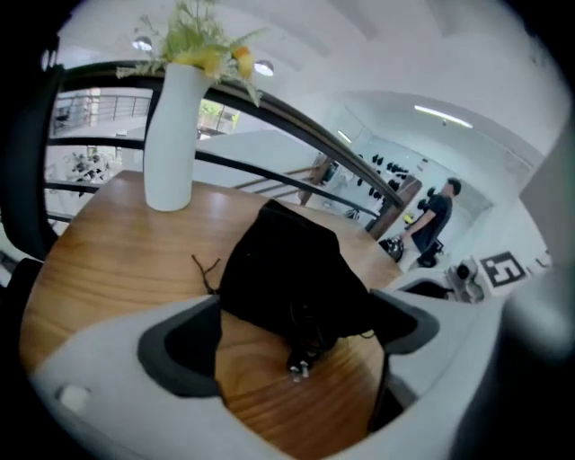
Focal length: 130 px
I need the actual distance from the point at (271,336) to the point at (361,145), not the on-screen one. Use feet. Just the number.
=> 15.2
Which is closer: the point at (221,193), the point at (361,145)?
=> point at (221,193)
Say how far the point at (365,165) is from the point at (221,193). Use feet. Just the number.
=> 2.2
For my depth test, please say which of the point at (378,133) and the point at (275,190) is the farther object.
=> point at (378,133)
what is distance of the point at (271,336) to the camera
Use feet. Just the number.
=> 0.5
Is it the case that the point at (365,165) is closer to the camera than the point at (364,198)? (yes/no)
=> yes
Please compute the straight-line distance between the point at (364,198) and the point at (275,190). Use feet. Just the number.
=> 9.0
